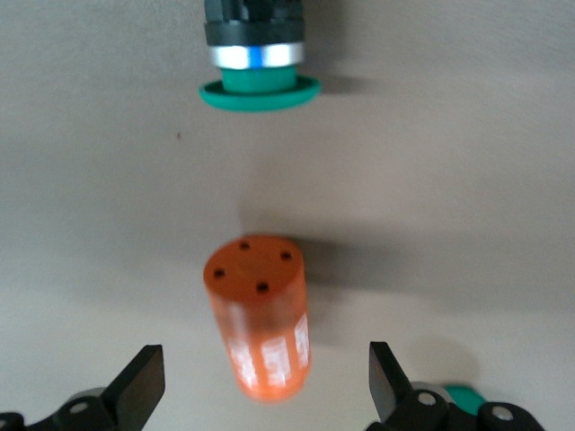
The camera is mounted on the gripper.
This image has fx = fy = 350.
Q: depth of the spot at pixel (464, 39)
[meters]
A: In camera coordinates, the spot at pixel (464, 39) has a depth of 0.109 m.
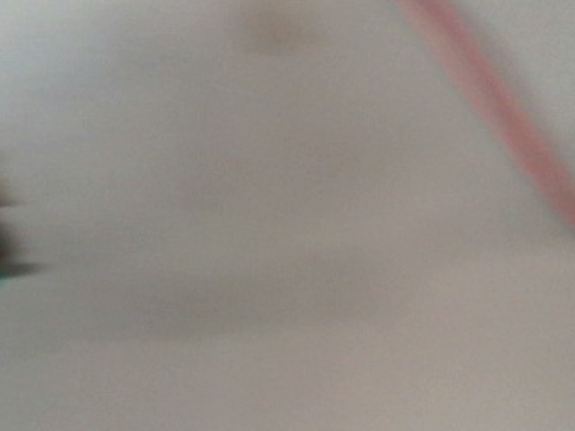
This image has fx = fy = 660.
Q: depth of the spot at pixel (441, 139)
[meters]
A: In camera coordinates, the spot at pixel (441, 139) has a depth of 0.271 m.
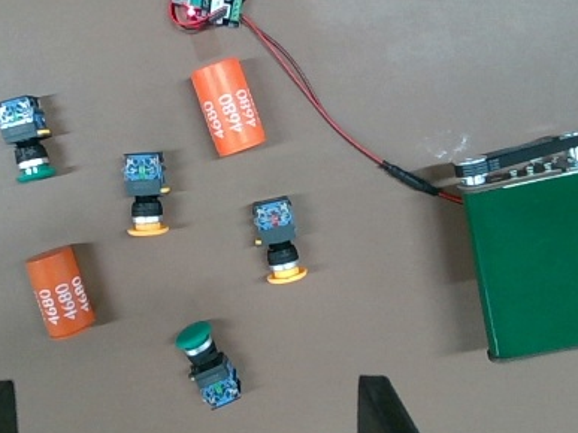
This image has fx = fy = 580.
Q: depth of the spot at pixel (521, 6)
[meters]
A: In camera coordinates, the spot at pixel (521, 6) has a depth of 0.542 m.
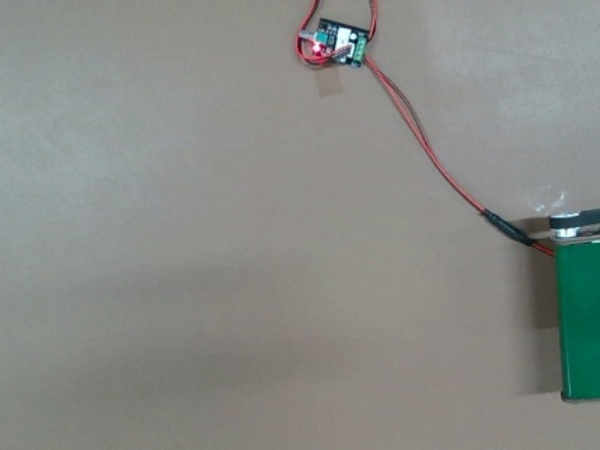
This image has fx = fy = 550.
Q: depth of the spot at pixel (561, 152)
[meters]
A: In camera coordinates, the spot at pixel (561, 152) has a depth of 0.517 m.
